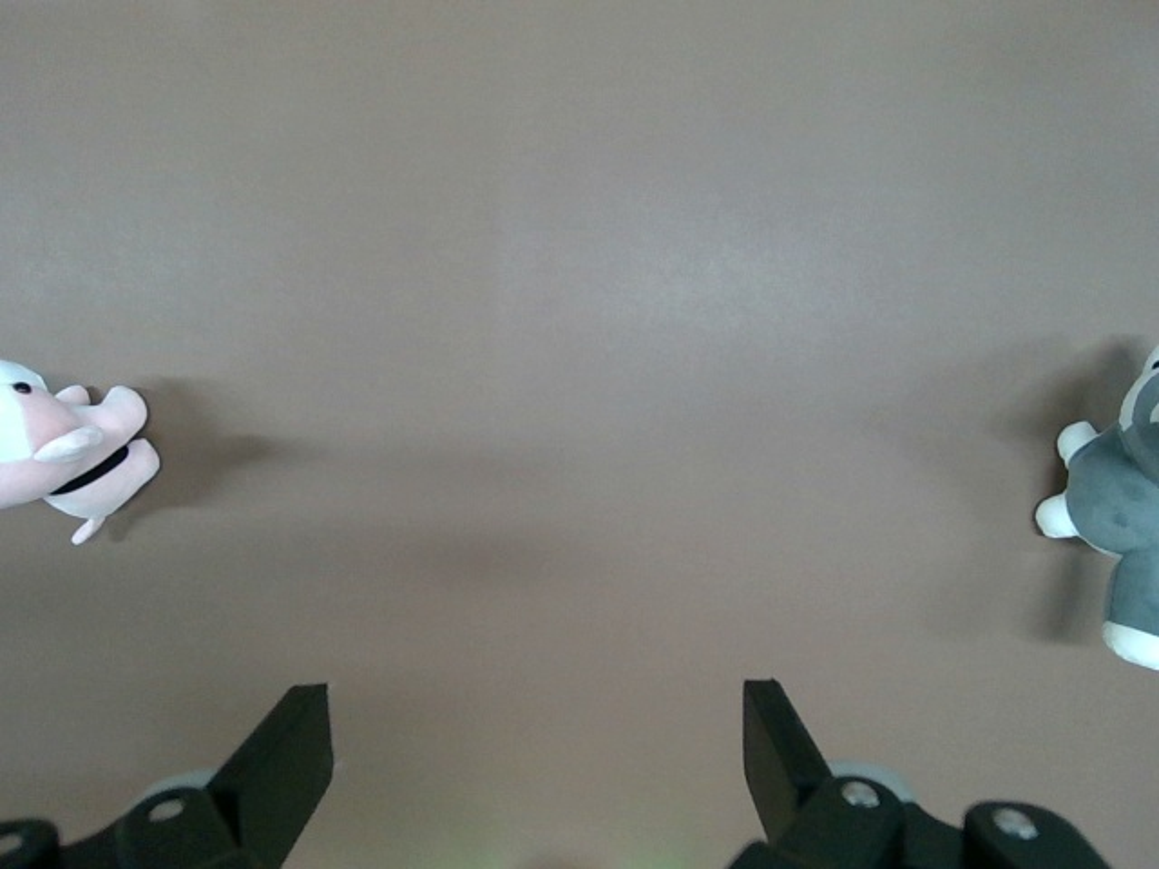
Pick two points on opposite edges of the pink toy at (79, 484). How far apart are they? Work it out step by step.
Real span: about 14.2 cm
Edge pixels: (79, 386), (79, 542)
Apparent span = 542 - 386 = 156 px
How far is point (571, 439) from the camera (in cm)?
65.4
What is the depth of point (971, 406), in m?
0.649
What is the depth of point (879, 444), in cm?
65.4
